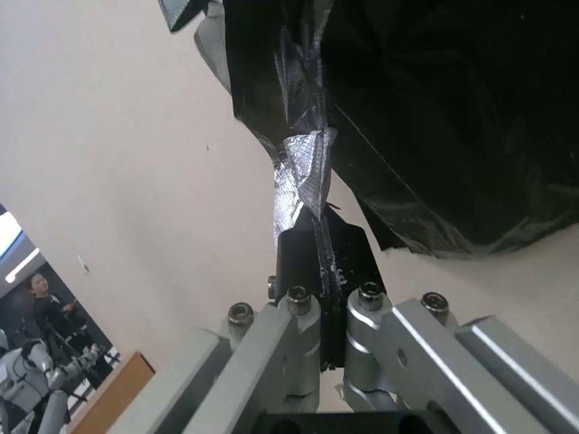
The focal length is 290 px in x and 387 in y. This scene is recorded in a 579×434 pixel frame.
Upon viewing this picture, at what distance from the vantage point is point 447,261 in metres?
0.368

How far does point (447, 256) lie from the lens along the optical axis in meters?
0.360

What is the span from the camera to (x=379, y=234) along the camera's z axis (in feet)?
1.293

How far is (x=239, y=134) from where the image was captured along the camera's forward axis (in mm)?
456

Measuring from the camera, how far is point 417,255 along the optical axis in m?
0.384

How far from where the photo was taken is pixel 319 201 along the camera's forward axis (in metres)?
0.147

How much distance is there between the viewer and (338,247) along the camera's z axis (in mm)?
130

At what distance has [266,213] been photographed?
0.502m
